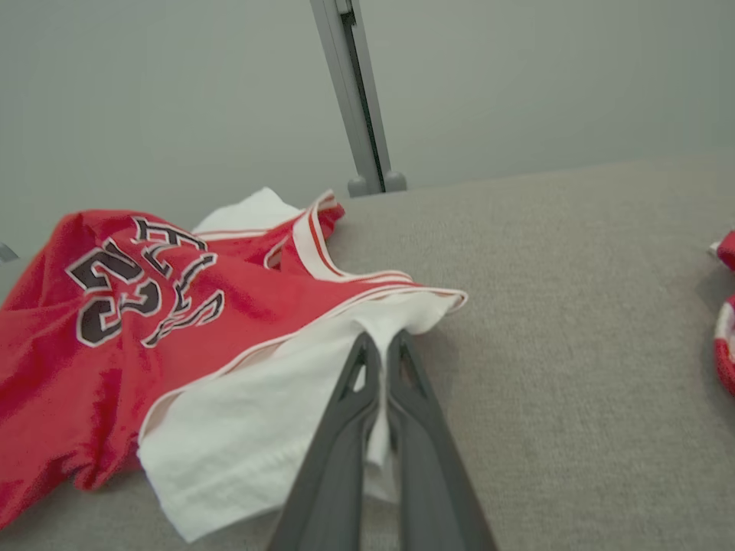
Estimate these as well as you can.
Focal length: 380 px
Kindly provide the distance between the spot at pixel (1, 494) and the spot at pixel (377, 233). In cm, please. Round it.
28 centimetres.
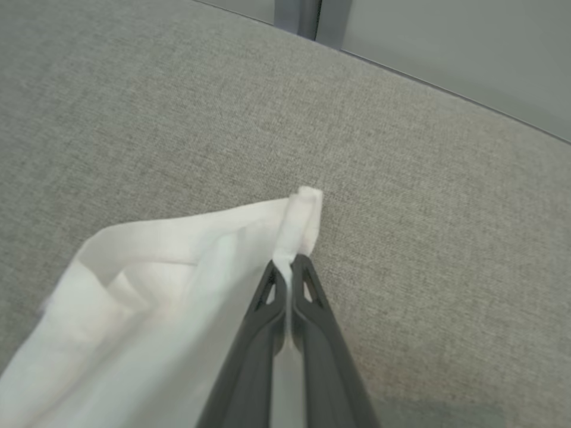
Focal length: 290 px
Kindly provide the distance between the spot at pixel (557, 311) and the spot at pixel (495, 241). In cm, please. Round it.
5 centimetres.
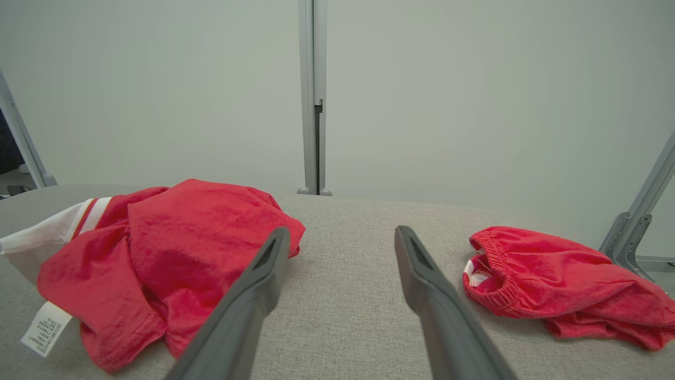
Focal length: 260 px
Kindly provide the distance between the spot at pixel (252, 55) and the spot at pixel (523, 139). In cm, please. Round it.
76 centimetres.
